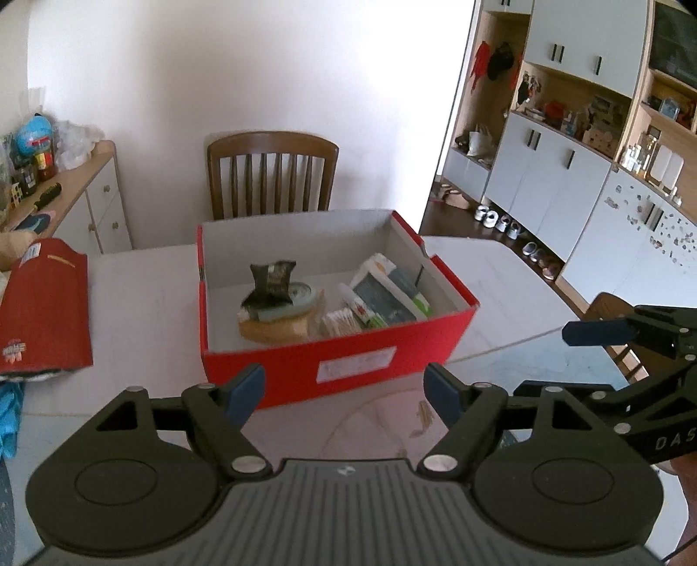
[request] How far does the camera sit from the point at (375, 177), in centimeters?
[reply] Roughly 128.9 centimeters from the viewpoint.
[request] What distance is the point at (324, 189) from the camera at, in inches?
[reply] Depth: 44.7 inches.
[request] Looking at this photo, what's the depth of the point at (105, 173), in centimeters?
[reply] About 76.0 centimeters from the camera.
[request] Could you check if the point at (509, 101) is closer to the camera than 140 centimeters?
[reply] No
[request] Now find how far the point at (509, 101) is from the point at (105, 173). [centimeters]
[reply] I get 277.3 centimeters.
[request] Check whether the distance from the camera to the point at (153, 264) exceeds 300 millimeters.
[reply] Yes
